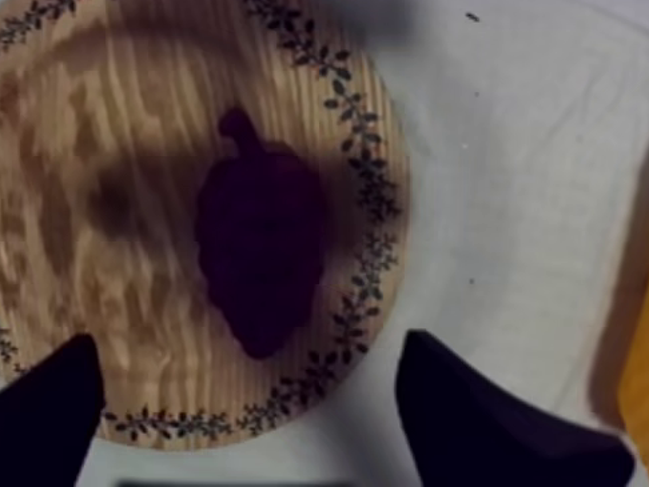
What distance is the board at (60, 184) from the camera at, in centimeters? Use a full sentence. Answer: In this image, the depth of the board at (60, 184) is roughly 29.0 centimeters.
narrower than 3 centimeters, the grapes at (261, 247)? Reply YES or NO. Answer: NO
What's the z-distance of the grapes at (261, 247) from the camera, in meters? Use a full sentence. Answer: The z-distance from the camera to the grapes at (261, 247) is 0.238 meters.
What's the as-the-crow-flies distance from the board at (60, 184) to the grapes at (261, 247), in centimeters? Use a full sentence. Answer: The grapes at (261, 247) lies at a distance from the board at (60, 184) of about 13.6 centimeters.
